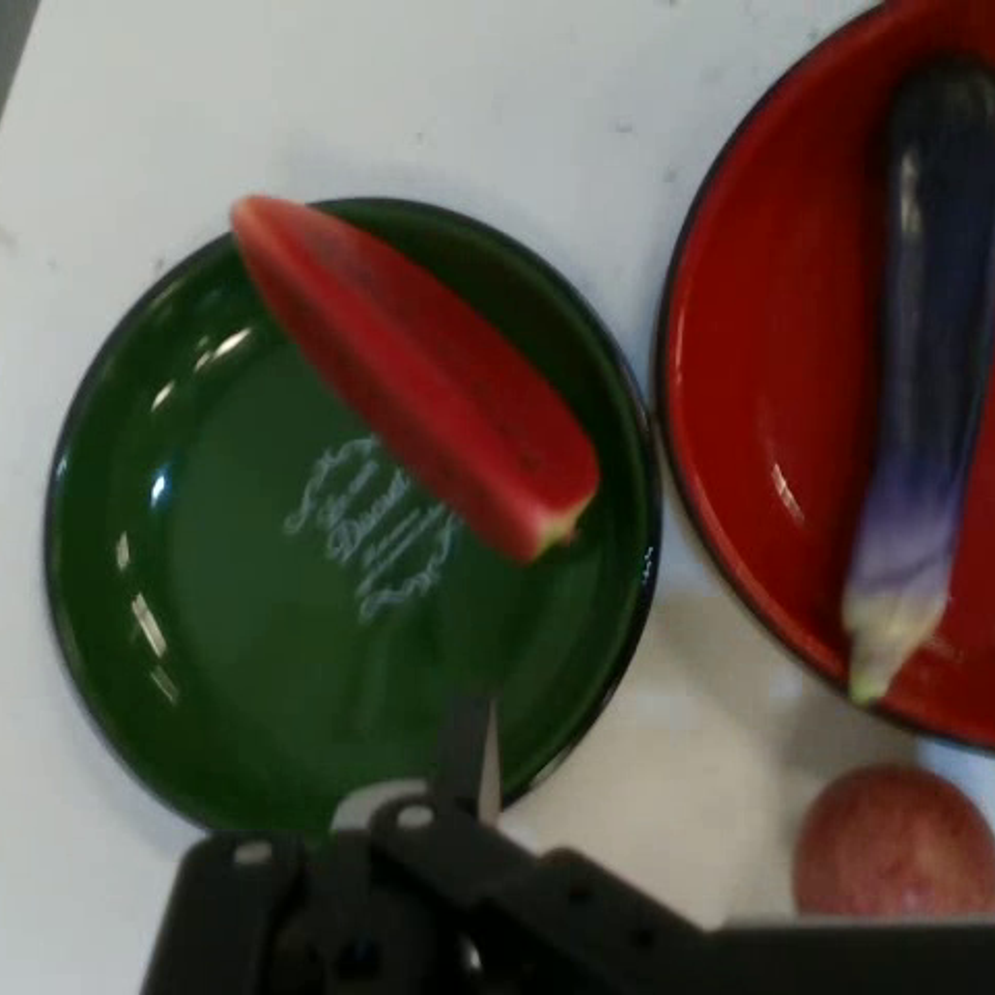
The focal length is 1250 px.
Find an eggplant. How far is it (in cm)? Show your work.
Location: (954, 112)
Edges: (901, 668), (958, 59)
Size in pixels = √((958 − 901)² + (668 − 59)²) = 612 px
Real size ≈ 19.0 cm
Distance from the camera = focal length × real size / size in pixels = 1250 × 19.0 / 612 = 38.8 cm
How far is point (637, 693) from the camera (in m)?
0.43
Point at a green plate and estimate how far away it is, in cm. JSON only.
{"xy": [276, 616], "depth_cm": 46.1}
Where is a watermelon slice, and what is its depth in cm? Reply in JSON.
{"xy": [450, 399], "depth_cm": 37.5}
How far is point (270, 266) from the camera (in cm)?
39.4
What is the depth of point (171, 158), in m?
0.50
